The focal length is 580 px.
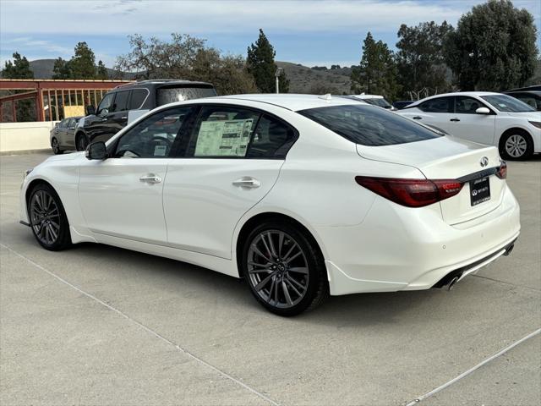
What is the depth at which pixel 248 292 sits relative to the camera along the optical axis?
4.79 meters

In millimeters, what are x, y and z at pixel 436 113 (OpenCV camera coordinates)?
(3888, -2088, 13625)

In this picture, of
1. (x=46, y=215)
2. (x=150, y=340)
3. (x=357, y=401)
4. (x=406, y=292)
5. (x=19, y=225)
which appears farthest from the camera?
(x=19, y=225)

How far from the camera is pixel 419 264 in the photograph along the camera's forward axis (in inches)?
141

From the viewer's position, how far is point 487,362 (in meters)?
3.43

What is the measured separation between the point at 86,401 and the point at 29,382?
0.45 meters

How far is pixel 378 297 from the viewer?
458 centimetres

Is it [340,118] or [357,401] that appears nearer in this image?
[357,401]

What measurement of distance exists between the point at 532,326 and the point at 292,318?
5.31 feet

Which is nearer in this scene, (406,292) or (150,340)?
(150,340)

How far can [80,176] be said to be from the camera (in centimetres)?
557

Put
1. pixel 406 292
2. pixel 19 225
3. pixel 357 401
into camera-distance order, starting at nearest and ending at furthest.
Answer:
1. pixel 357 401
2. pixel 406 292
3. pixel 19 225

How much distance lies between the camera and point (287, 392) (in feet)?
10.3

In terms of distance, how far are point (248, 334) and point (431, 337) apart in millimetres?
1210

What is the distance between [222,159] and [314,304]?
1323mm

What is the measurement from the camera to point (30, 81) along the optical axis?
28.9 metres

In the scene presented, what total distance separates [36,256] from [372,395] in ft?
13.6

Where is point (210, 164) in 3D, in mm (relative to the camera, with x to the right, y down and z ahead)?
(-463, -299, 4520)

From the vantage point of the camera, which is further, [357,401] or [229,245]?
[229,245]

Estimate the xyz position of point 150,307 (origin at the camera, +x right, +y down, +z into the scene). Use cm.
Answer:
(-92, 80, 447)

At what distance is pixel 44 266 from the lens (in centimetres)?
563

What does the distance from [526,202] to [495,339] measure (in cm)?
499

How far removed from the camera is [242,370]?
3.40 metres
